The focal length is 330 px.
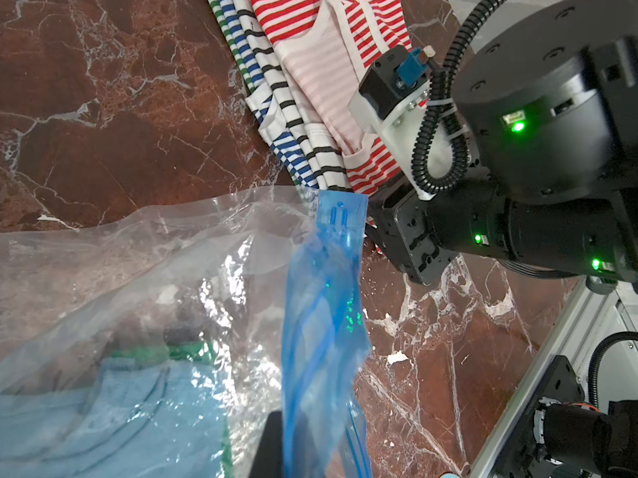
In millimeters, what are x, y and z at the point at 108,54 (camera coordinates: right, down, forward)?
(-177, -145, 262)

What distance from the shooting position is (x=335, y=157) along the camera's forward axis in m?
0.315

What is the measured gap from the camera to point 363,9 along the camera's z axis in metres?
0.367

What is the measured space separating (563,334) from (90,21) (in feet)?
2.243

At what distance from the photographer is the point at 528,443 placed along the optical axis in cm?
43.1

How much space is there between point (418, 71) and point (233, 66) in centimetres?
18.1

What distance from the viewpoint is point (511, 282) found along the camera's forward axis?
0.491 m

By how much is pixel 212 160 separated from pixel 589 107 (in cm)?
25.5

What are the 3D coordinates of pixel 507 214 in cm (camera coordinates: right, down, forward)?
(10.9, -1.3, 20.7)

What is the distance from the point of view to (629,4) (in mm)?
129

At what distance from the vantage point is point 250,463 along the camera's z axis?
0.240 metres

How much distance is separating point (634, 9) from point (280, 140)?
0.234 m

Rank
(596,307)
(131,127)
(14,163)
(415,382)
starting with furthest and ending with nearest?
(596,307) > (415,382) > (131,127) > (14,163)

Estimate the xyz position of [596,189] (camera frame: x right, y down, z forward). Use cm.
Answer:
(11.8, -2.0, 15.5)

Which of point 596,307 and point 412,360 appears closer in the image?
point 412,360

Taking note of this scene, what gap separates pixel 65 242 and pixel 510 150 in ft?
0.914

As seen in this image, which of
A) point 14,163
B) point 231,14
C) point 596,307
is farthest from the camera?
point 596,307

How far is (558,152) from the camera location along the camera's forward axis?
0.145 metres

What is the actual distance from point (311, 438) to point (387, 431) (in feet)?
0.989

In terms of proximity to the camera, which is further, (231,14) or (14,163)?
(231,14)

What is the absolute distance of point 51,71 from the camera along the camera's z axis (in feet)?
0.782

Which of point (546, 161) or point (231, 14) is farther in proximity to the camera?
point (231, 14)

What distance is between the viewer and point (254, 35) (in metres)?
0.312
